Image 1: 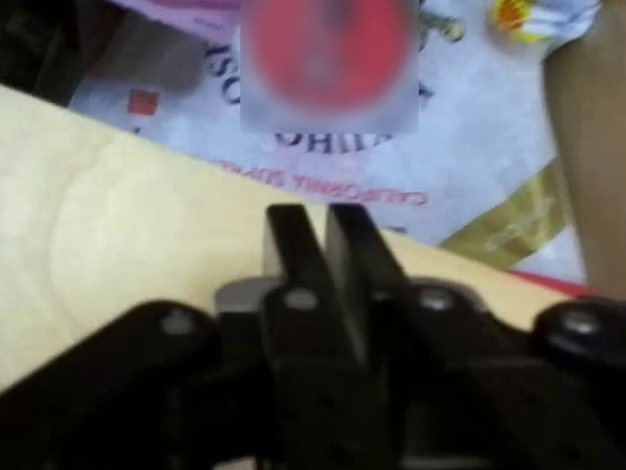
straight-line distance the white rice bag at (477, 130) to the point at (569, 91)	6.9 cm
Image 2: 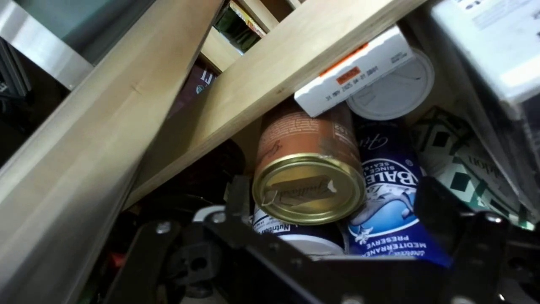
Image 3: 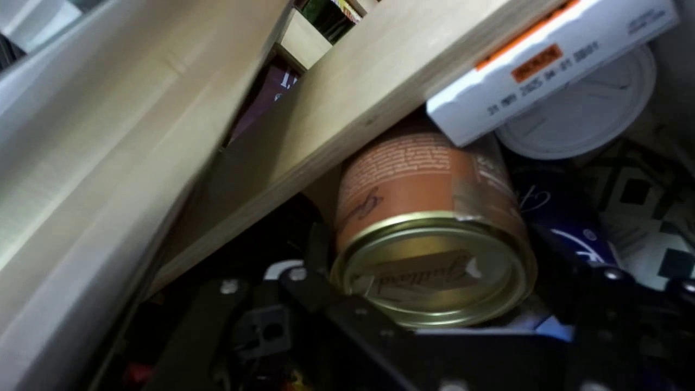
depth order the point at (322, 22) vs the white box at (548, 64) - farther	the point at (322, 22)
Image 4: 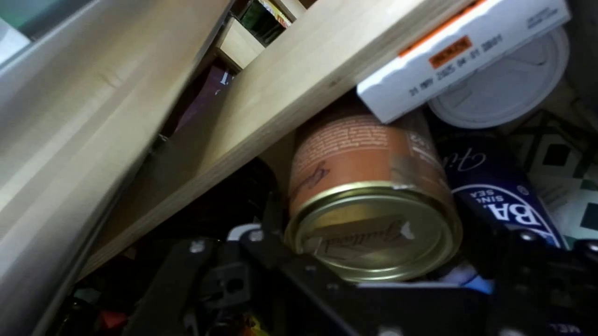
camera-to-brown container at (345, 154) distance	14.2 cm
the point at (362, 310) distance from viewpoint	7.5 cm
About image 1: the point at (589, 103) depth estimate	44.9 cm
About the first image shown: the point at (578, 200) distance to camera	44.6 cm
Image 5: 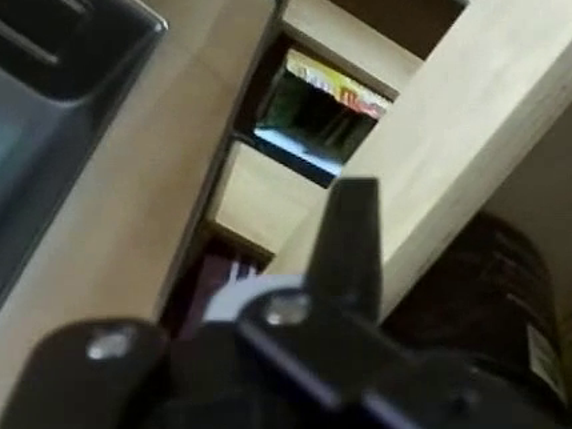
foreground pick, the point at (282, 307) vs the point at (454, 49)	the point at (282, 307)
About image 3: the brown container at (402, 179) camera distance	14.0 cm
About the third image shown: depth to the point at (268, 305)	11.2 cm
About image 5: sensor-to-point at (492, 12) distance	31.9 cm
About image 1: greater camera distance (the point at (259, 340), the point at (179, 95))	the point at (179, 95)
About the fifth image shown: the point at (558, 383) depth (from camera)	32.5 cm
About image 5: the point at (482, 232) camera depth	36.5 cm
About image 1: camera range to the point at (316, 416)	9.7 cm
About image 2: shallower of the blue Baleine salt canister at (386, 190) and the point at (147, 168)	the blue Baleine salt canister at (386, 190)
